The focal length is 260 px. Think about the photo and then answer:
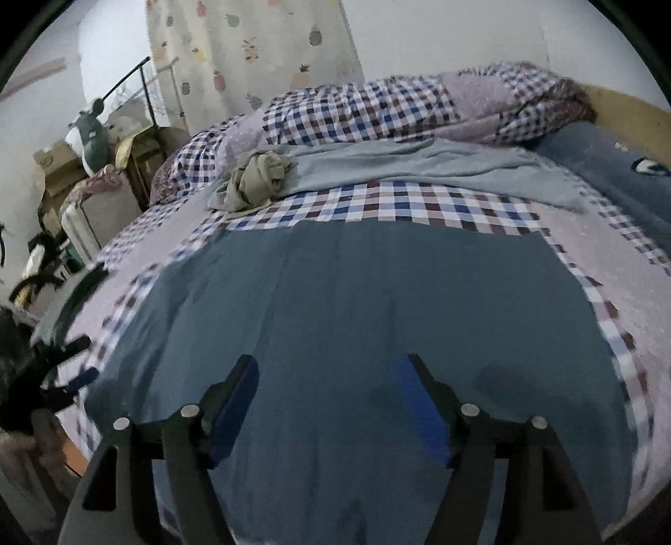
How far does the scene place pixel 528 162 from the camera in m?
0.432

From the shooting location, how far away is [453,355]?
17.5 centimetres

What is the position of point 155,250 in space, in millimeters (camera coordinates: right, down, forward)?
(-417, -97, 506)

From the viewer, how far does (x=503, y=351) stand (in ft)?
0.542

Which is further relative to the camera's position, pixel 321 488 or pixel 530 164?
pixel 530 164

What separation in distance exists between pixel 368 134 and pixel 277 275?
68.4 cm

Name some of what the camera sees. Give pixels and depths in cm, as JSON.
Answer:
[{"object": "pale grey garment", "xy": [420, 168], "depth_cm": 48.4}, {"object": "slate-blue garment", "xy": [357, 315], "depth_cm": 22.6}, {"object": "crumpled khaki garment", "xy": [256, 178], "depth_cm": 48.8}, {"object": "checked bedspread", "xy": [420, 210], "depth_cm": 36.9}]

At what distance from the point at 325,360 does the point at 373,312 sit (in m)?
0.063

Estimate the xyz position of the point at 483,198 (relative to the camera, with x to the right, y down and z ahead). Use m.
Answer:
(0.270, -0.164, 0.379)

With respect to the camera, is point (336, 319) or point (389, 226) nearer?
point (336, 319)

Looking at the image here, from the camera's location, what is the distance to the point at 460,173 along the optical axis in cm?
44.5

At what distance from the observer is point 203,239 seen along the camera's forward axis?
0.455 m

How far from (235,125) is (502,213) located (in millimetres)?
1014

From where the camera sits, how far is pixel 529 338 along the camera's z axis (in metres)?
0.165

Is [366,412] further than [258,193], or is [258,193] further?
[258,193]

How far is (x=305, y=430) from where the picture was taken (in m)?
0.151

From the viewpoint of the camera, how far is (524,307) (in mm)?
188

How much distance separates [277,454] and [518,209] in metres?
0.484
